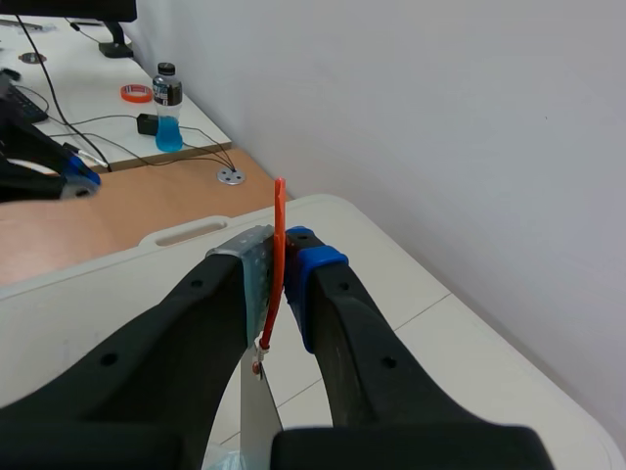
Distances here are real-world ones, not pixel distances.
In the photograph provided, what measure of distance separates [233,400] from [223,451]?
4.9 centimetres

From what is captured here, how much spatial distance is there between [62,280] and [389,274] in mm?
421

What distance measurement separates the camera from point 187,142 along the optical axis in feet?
3.458

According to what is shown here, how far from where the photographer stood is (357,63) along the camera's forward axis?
28.07 inches

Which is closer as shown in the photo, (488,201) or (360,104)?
(488,201)

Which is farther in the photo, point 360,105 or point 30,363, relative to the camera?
point 360,105

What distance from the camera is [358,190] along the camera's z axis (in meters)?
0.815

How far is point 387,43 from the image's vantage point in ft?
2.136

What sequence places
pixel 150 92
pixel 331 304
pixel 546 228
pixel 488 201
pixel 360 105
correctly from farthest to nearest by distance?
pixel 150 92 → pixel 360 105 → pixel 488 201 → pixel 546 228 → pixel 331 304

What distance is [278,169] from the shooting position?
1.017m

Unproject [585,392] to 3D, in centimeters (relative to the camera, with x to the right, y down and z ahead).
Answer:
(40.7, 24.4, 57.6)

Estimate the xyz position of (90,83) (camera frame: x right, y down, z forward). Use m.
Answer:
(-0.711, -0.462, 1.176)

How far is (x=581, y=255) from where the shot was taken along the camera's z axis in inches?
20.67

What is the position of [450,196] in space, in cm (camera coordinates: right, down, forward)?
(22.5, -6.1, 65.3)

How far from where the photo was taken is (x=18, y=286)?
416 mm

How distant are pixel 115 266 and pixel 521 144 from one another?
0.568 metres

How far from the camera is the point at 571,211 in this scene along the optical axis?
1.703 feet

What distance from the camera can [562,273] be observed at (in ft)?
1.811

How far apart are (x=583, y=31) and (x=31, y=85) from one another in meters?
1.326

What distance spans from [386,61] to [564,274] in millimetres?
447

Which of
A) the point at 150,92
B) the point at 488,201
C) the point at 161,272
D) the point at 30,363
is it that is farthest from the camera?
the point at 150,92

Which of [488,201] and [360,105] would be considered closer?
[488,201]

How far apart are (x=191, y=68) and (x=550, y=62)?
1046 millimetres
